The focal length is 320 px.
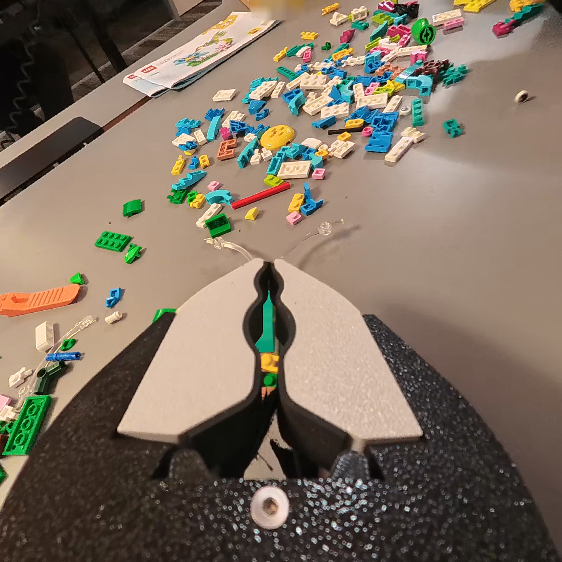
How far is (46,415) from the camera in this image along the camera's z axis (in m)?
0.185

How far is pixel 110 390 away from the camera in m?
0.070

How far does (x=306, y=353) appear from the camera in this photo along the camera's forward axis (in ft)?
0.271

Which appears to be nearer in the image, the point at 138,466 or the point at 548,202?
the point at 138,466

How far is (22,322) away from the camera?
0.238 meters

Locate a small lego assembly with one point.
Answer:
(267,333)

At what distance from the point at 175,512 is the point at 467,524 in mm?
46

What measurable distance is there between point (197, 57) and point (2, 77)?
130.3 cm

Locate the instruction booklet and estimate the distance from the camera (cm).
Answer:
[203,53], 45.8 cm

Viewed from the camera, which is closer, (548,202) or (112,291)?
(548,202)

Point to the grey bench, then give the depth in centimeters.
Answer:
(462, 276), 17.1 centimeters

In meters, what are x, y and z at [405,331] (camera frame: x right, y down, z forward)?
(0.061, 0.025, 0.161)

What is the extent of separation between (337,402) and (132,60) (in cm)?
389.9

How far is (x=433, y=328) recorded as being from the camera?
0.159 meters

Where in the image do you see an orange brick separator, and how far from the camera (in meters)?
[36, 299], 0.240 meters

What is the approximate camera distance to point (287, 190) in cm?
24.7

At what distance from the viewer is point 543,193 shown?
0.188m

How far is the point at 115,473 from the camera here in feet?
0.181

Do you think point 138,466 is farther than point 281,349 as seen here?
No

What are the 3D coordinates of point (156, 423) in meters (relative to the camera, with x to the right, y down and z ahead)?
(-0.026, 0.029, 0.064)

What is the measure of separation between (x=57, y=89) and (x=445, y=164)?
5.726ft
